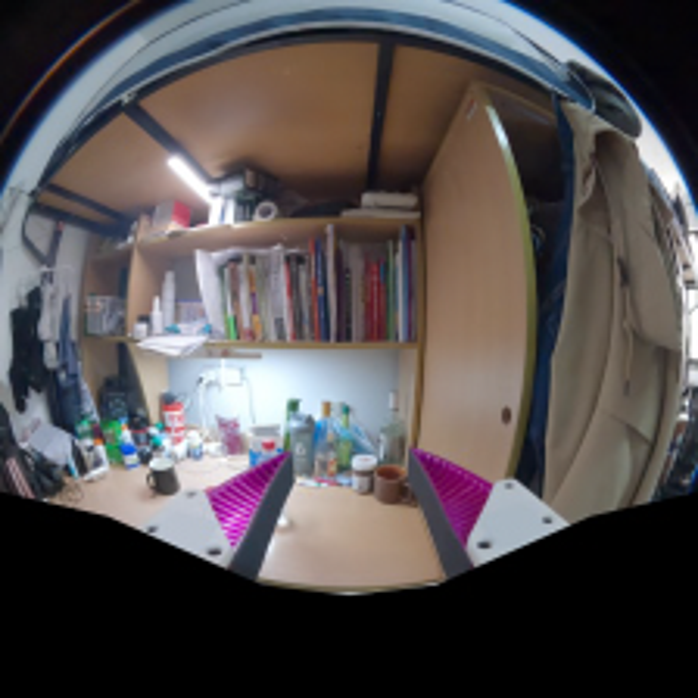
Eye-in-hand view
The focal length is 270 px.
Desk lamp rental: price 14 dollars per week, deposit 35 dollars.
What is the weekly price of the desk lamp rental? The weekly price is 14 dollars.
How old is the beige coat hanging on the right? The photo can't show how old the coat is.
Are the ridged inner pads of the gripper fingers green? No, they're magenta.
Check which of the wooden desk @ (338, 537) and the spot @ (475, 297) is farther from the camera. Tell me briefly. The wooden desk sits farther back.
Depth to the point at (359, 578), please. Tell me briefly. Around 0.426 metres.
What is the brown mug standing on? The brown mug is standing on the wooden desk.
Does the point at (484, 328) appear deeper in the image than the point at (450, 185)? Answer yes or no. no
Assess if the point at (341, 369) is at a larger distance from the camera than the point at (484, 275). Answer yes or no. yes
